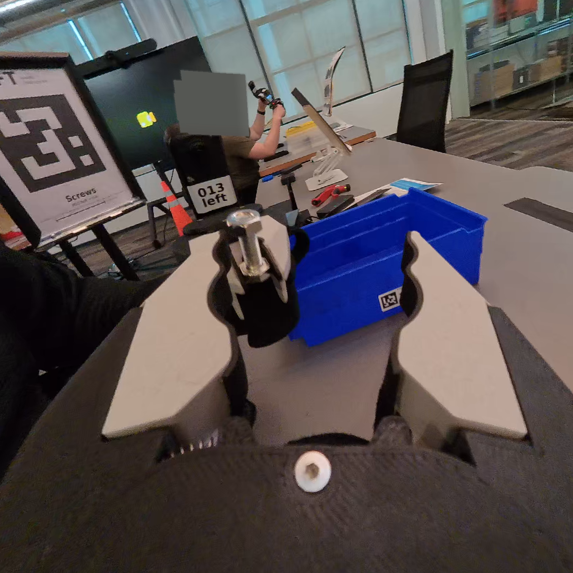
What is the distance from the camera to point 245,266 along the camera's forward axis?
0.178 meters

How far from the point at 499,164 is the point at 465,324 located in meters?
3.186

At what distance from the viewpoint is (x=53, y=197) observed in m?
0.622

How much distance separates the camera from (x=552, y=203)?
511mm

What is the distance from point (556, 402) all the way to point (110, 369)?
0.320 feet

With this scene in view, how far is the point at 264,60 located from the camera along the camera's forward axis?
4.299 m

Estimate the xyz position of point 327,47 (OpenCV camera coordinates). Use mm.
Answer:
(630, -3612, 4246)

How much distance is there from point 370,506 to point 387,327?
393 mm

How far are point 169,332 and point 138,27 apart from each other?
17.925 ft

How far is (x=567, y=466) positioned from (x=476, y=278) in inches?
16.77

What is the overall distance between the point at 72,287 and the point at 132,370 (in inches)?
17.22

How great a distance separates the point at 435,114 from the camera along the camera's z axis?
1.346 m

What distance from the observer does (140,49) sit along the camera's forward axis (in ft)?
9.714

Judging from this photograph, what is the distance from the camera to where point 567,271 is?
1.228ft

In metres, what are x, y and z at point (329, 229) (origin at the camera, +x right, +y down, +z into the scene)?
(0.084, -0.109, 0.558)

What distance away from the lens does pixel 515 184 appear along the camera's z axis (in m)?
0.623

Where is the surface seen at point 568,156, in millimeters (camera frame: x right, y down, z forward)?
(2220, -1025, 2101)

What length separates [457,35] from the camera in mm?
3883
